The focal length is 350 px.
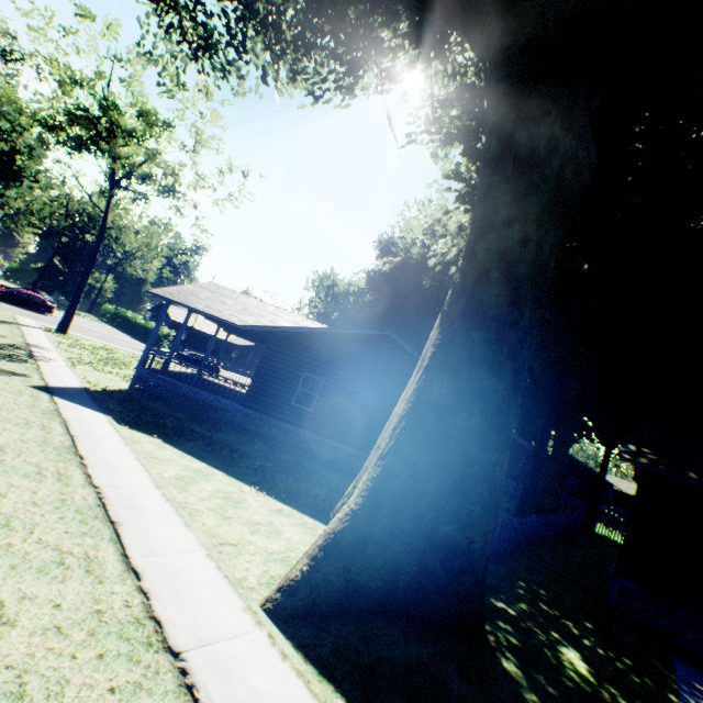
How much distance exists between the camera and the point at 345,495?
27.0 ft

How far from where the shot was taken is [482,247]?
24.8 feet

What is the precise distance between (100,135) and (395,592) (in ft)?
99.7

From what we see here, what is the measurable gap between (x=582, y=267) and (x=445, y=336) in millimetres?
17083

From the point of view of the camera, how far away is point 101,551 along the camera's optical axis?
4.85 m

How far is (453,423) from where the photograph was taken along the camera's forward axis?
6.59 meters

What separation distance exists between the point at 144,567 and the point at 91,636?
1306 millimetres

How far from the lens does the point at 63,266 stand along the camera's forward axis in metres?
64.3

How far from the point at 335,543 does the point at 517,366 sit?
4.68m

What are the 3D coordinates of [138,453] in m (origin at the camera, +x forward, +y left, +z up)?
(8.79, 5.31, -2.54)

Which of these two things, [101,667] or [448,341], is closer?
[101,667]

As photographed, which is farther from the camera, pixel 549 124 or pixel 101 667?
pixel 549 124

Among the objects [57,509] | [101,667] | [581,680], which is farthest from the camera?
[581,680]

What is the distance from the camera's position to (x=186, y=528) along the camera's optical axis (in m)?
6.22

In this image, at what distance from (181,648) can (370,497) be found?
10.6 ft

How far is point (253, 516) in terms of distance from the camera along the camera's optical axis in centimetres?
792

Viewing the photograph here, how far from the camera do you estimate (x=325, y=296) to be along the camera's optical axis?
31234mm

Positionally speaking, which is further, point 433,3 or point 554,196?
point 433,3

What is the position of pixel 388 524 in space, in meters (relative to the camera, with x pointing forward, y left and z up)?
(6.04, -0.63, -2.97)

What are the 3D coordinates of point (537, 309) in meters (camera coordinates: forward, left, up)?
(7.32, -3.88, 0.88)

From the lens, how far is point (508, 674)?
571 cm

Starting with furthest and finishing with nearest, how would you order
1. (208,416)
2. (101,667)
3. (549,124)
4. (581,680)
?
1. (208,416)
2. (549,124)
3. (581,680)
4. (101,667)

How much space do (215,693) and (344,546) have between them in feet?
8.13
